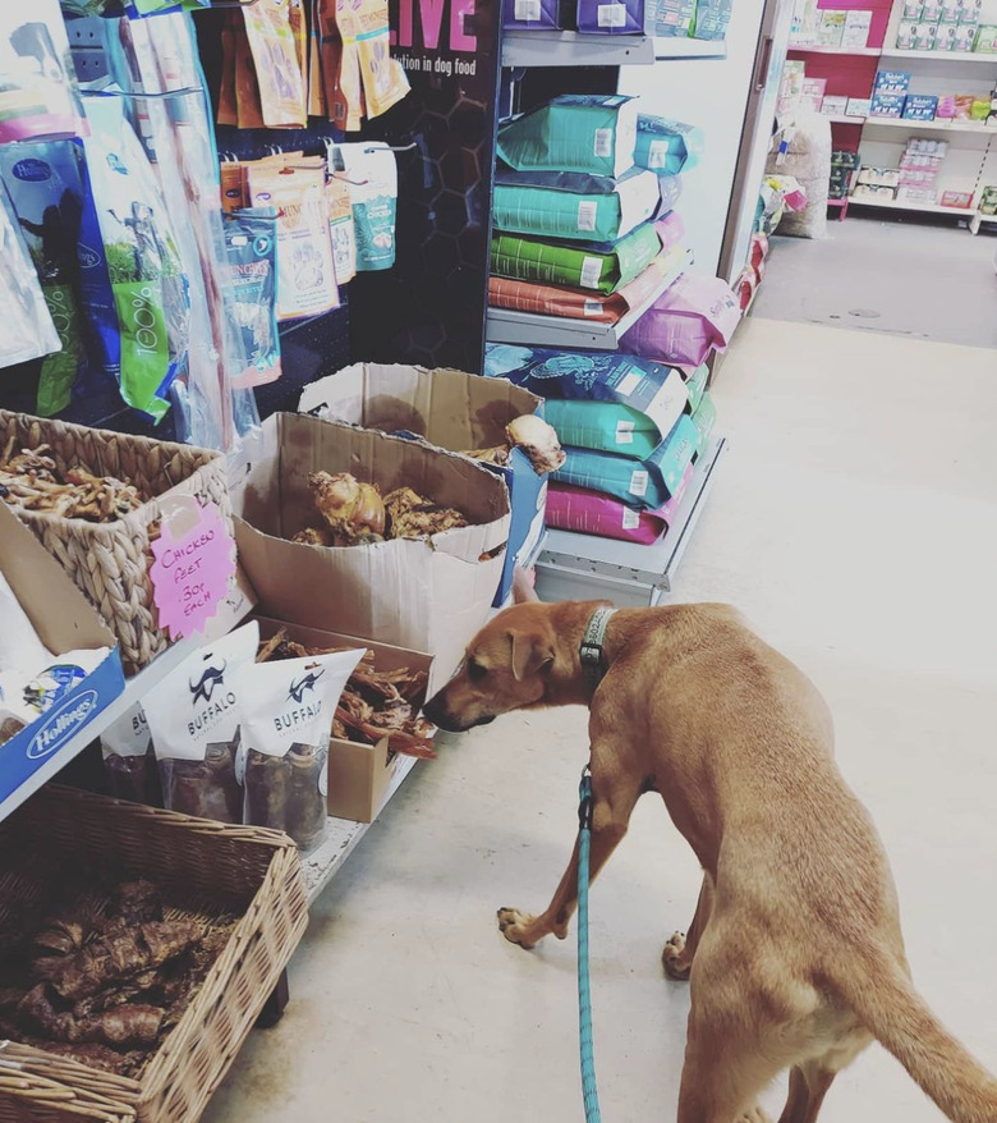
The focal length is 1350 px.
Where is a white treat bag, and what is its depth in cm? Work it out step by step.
Location: (290, 741)
Edges: (283, 830), (301, 659)
Apparent size = √((301 − 283)² + (830 − 659)²) = 172 px
Real size ≈ 20.7 cm
Depth = focal length × real size ÷ apparent size = 1350 × 20.7 ÷ 172 = 162.5 cm
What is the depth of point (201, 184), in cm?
162.7
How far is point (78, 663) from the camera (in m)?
1.29
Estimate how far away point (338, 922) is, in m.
1.79
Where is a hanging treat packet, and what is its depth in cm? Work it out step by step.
Location: (131, 264)
Edges: (108, 97), (154, 420)
Apparent size = √((154 − 108)² + (420 − 97)²) = 326 px
Real size ≈ 36.8 cm
Depth = focal length × real size ÷ apparent size = 1350 × 36.8 ÷ 326 = 152.4 cm
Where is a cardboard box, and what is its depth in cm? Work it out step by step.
Location: (378, 572)
Edges: (233, 475), (494, 595)
Apparent size = √((494 − 233)² + (595 − 475)²) = 287 px
Real size ≈ 39.2 cm
Depth = focal length × real size ÷ apparent size = 1350 × 39.2 ÷ 287 = 184.4 cm
